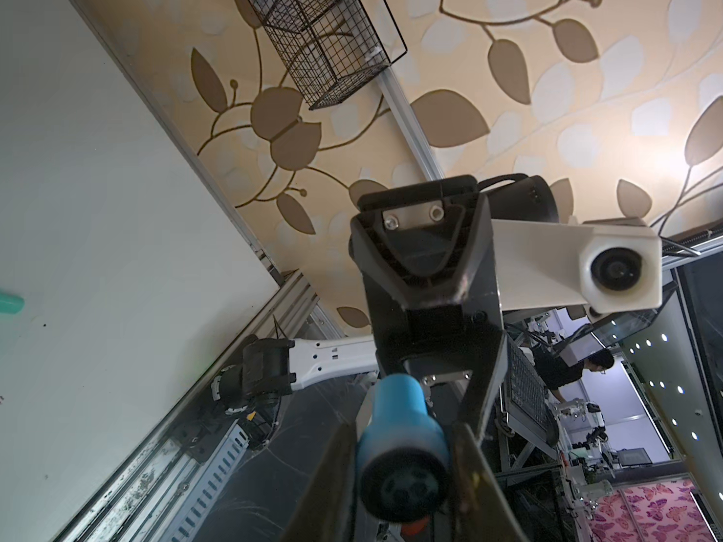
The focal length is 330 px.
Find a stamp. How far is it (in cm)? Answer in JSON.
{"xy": [403, 436], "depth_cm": 7.7}
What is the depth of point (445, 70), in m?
0.560
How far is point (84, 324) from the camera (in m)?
0.412
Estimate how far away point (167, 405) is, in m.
0.459
